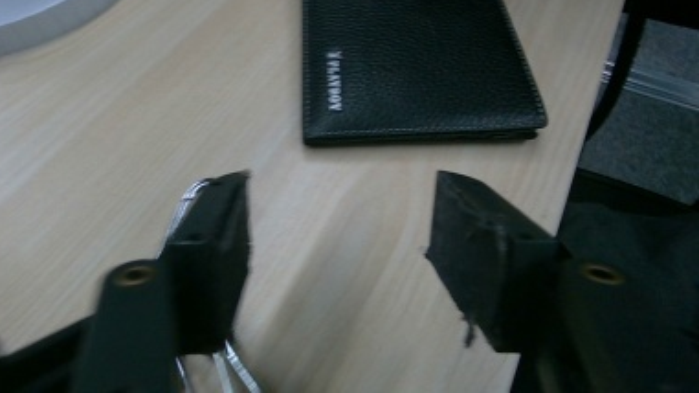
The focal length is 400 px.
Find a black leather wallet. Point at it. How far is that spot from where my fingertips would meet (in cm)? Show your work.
Where the fingertips would meet: at (344, 199), depth ~ 11.4 cm
Black leather wallet: at (417, 74), depth ~ 17.4 cm
Forward = object depth - fingertip depth = 17.4 - 11.4 = 6.0 cm
Right of the fingertips ~ 3.7 cm
Down from the fingertips ~ -5.1 cm
Straight-line distance = sqrt(forward**2 + right**2 + down**2) = sqrt(6.0**2 + 3.7**2 + (-5.1)**2) = 8.7 cm
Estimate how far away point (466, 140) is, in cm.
16.9
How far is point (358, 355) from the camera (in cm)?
12.5
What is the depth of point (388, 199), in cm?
15.5
